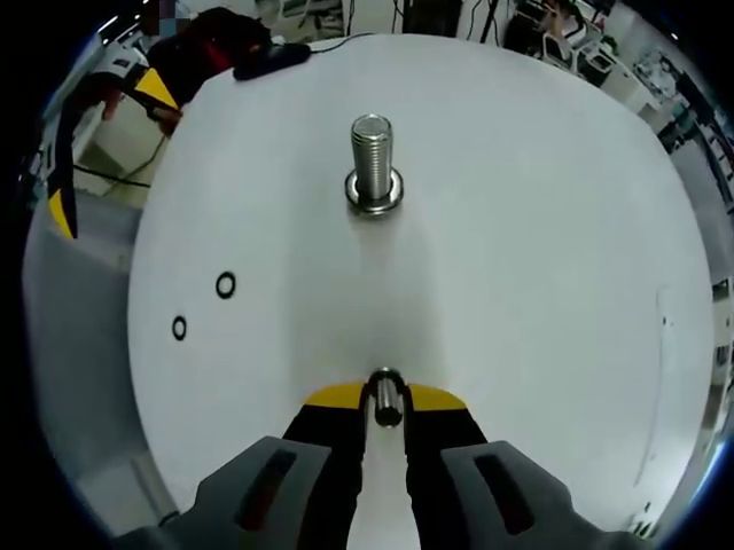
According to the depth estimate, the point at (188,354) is 5 inches from the camera.
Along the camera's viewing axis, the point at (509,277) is 6 inches out.
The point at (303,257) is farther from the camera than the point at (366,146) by 2 inches.
